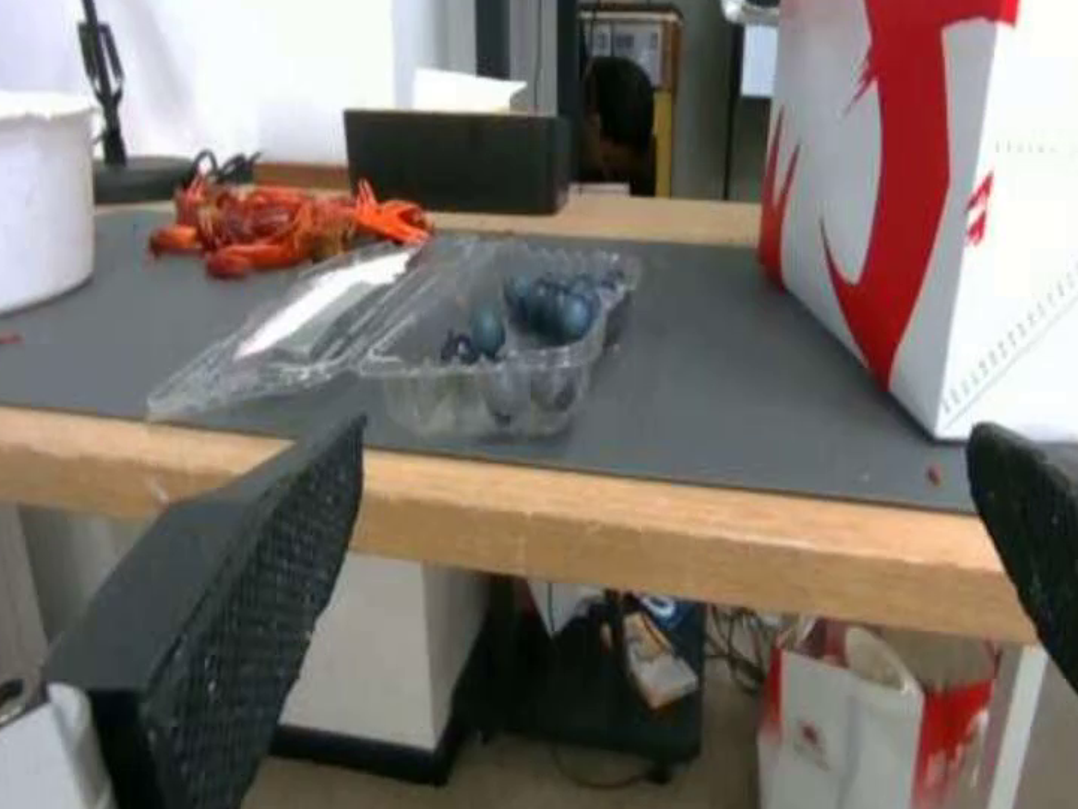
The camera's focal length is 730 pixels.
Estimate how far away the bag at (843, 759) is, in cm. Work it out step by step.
Actual span: about 27.5 cm
Edge pixels: (758, 747), (959, 777)
Span in pixels = sqrt((959 - 758)^2 + (777 - 747)^2) = 203 px
Depth = focal length * actual span / span in pixels = 730 * 27.5 / 203 = 98.9 cm
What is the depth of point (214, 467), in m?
0.294
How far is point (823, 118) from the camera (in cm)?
40.6
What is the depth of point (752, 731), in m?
1.309
